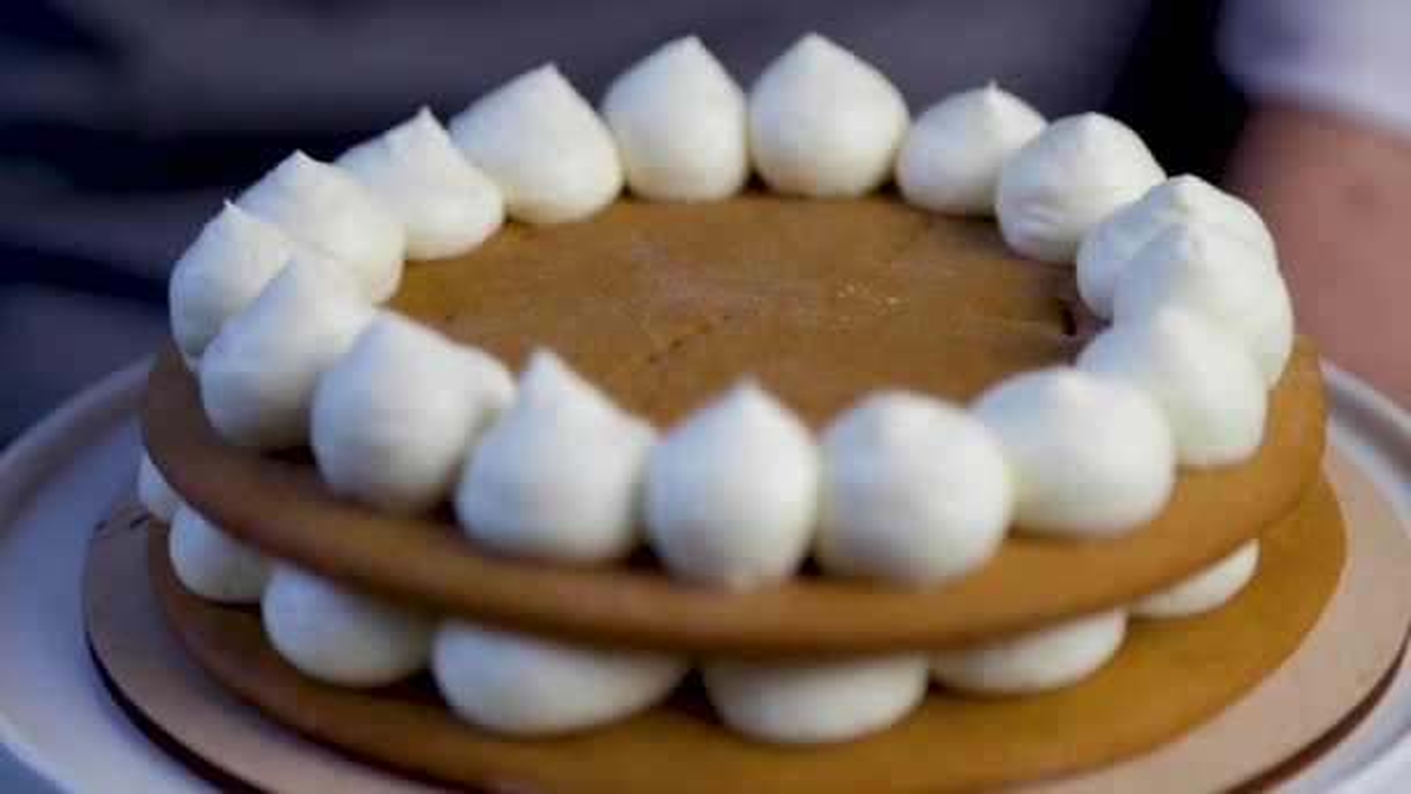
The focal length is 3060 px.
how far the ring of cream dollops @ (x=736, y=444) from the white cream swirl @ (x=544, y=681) 52 mm
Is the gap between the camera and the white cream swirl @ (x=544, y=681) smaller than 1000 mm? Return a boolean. true
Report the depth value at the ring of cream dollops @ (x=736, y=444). 502 mm
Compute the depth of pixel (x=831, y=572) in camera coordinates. 509 mm
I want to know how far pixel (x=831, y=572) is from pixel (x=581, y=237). 162 mm
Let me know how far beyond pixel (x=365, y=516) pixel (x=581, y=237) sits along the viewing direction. 123 mm
